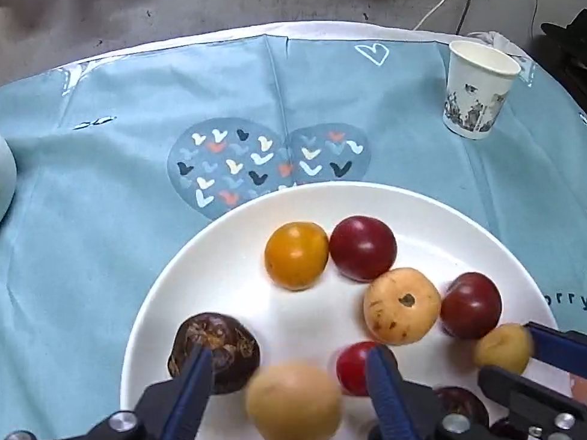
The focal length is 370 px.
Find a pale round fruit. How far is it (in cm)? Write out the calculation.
Pixel: (403, 302)
Endpoints: (373, 280), (426, 333)
Span in the image = √((426 - 373)² + (333 - 280)²) = 75 px
Actual span ≈ 4.1 cm
Distance = focal length × actual span / span in the image = 370 × 4.1 / 75 = 20.2 cm
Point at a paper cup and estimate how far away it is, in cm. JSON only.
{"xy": [483, 72], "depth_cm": 25.6}
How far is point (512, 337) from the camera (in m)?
0.134
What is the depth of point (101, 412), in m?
0.182
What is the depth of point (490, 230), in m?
0.260
